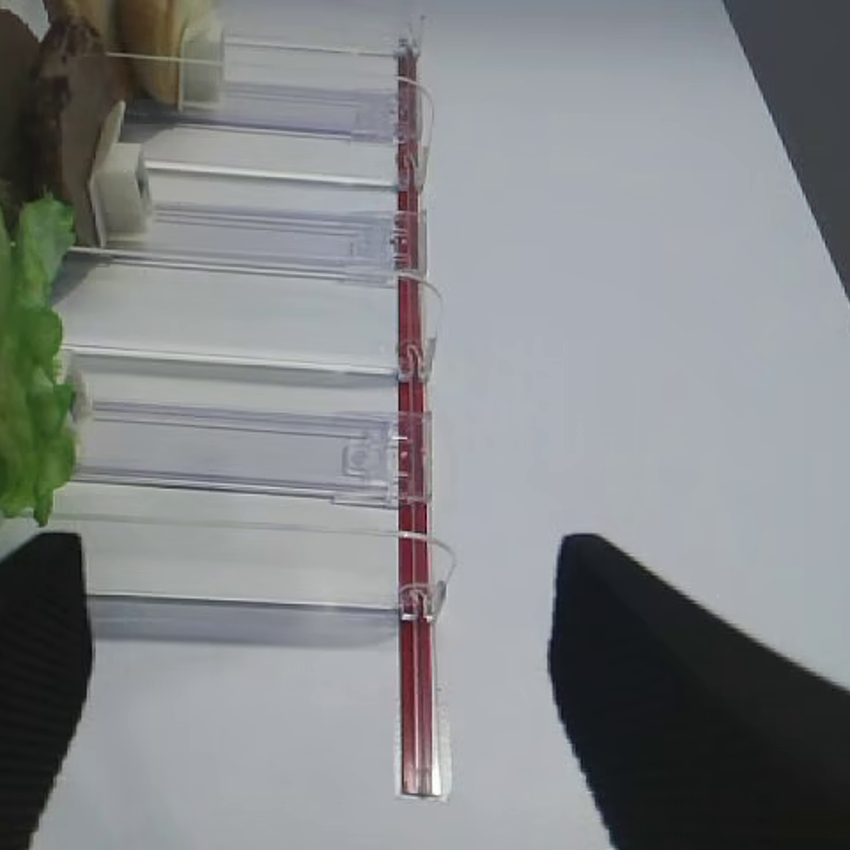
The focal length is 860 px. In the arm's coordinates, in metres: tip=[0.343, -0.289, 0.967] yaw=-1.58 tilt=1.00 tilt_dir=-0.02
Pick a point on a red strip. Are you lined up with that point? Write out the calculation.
Red strip: pixel (417, 533)
Going straight down, the gripper lands at: (312, 808)
Offset right in the image ≈ 0.036 m
Offset up in the image ≈ 0.090 m
Image right, in the arm's axes = (cos(yaw), sin(yaw)) = (cos(-1.58), sin(-1.58)) = (-0.009, -1.000)
Image up, in the arm's axes = (-sin(yaw), cos(yaw)) = (1.000, -0.009)
Move = offset right × image right + offset up × image up = 0.036 × (-0.009, -1.000) + 0.090 × (1.000, -0.009) = (0.090, -0.037) m
Target = tip + move = (0.343, -0.289) + (0.090, -0.037) = (0.433, -0.326) m
Length of the move = √(0.090² + (-0.037)²) = 0.097 m
Lined up (within 0.02 m)? 0.097 ≥ 0.02, so no
